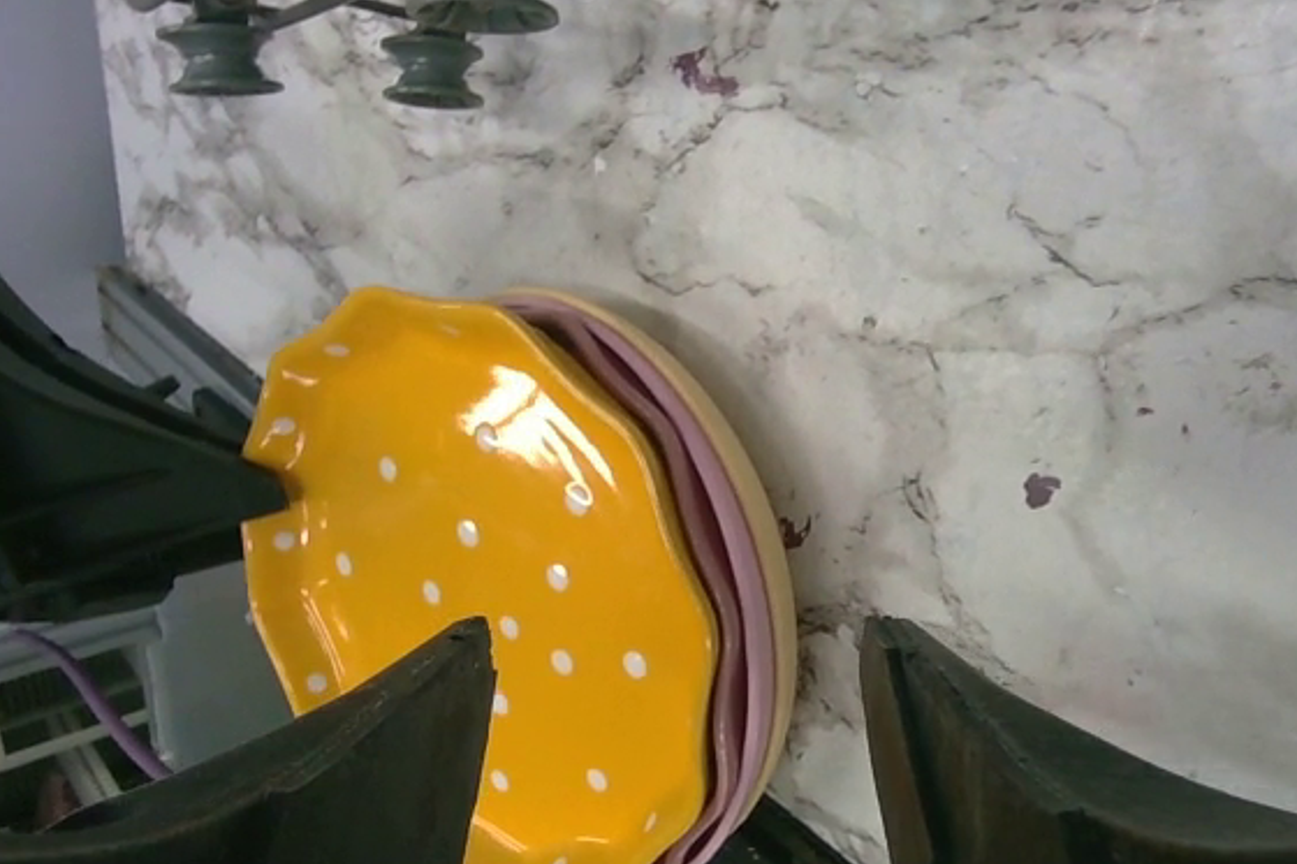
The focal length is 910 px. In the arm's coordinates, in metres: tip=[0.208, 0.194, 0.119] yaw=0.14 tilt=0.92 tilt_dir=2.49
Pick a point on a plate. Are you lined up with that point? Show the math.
Plate: pixel (466, 476)
Spot straight below the gripper: (991, 507)
Error right in the image ≈ -0.144 m
Error up in the image ≈ -0.002 m
Image right, in the arm's axes = (cos(yaw), sin(yaw)) = (cos(0.14), sin(0.14)) = (0.990, 0.140)
Image up, in the arm's axes = (-sin(yaw), cos(yaw)) = (-0.140, 0.990)
Move = error right × image right + error up × image up = -0.144 × (0.990, 0.140) + (-0.002) × (-0.140, 0.990) = (-0.142, -0.022) m
New position = tip + move = (0.208, 0.194) + (-0.142, -0.022) = (0.066, 0.172) m
Length of the move = √((-0.142)² + (-0.022)²) = 0.144 m
Lined up (within 0.02 m)? 0.144 ≥ 0.02, so no
